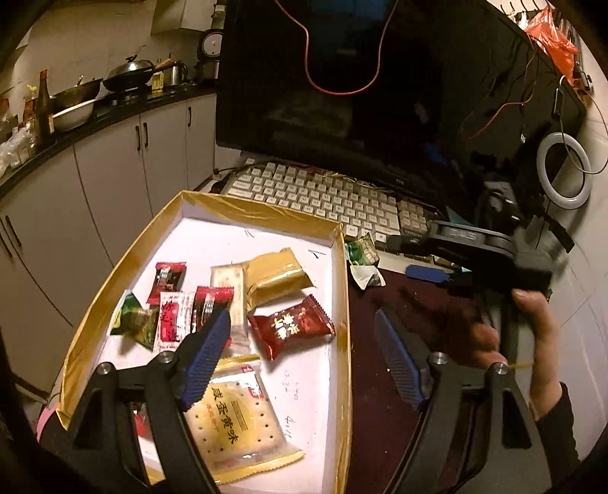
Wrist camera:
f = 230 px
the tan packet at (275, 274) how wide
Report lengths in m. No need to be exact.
0.06 metres
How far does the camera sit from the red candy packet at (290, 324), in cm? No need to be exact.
20 centimetres
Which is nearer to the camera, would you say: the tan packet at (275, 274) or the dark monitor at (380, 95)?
the tan packet
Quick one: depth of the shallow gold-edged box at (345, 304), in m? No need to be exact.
0.22 metres
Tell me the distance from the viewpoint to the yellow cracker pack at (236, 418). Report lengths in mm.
135 millimetres
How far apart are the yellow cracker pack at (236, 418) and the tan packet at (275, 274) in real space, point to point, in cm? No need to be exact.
14 centimetres
